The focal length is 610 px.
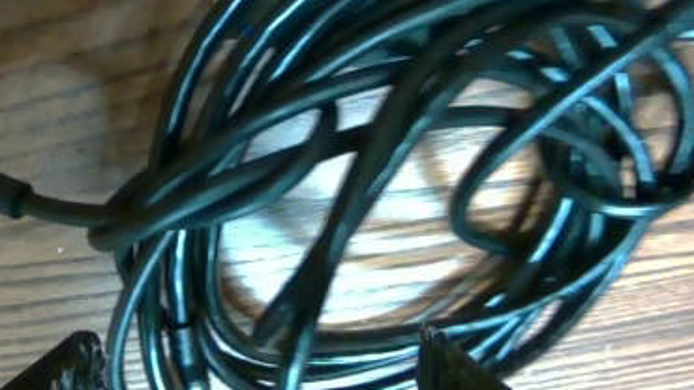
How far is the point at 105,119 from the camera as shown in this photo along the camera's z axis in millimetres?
124

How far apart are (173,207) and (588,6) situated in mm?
82

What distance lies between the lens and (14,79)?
0.115 meters

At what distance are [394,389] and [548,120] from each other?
0.088 metres

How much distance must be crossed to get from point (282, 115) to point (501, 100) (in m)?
0.056

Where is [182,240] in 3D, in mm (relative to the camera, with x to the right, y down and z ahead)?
(-33, 9, 120)

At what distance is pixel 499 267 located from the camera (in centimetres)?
17.3

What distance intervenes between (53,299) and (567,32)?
130mm

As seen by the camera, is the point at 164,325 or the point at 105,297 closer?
the point at 164,325

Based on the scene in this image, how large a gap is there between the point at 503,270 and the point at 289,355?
0.075 m

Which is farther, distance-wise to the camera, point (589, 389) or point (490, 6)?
point (589, 389)

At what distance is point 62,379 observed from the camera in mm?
74

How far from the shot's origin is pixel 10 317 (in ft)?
0.478

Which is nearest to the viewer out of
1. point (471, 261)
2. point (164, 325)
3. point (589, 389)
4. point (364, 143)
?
point (364, 143)

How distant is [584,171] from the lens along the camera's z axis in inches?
5.58

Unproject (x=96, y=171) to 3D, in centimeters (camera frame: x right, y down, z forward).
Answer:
(-5.6, -0.5, 13.0)

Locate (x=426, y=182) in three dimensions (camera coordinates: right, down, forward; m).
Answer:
(0.019, -0.003, 0.152)

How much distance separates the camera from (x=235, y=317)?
0.530ft

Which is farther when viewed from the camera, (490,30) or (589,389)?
(589,389)

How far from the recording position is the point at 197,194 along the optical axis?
0.105m

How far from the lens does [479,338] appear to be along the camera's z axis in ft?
0.534

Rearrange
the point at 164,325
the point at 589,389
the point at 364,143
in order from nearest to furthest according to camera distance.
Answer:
the point at 364,143
the point at 164,325
the point at 589,389

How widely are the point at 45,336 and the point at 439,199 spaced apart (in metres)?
0.106
